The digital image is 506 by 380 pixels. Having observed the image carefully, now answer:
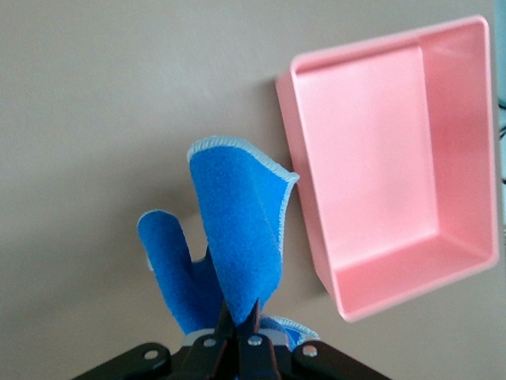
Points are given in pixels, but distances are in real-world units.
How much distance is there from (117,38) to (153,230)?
28.6 cm

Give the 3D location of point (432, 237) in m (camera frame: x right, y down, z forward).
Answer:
(0.290, 0.076, 0.528)

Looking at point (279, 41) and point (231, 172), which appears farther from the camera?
point (279, 41)

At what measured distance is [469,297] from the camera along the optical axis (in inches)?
22.89

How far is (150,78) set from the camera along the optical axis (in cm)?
40.0

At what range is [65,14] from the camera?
369 mm

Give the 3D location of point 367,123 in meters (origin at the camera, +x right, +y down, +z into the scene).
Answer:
(0.163, -0.094, 0.465)

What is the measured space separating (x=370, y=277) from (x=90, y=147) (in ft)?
1.352

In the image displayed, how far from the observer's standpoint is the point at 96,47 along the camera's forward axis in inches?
15.02

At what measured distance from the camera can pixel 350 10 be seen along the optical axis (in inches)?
16.82

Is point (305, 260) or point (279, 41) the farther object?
point (305, 260)

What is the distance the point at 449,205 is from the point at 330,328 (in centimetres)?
27.0

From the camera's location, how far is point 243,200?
0.155 metres

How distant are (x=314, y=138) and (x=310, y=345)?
0.372 meters

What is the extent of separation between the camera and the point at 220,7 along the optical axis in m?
0.397

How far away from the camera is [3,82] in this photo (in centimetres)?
37.2

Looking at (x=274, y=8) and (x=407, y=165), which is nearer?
(x=274, y=8)
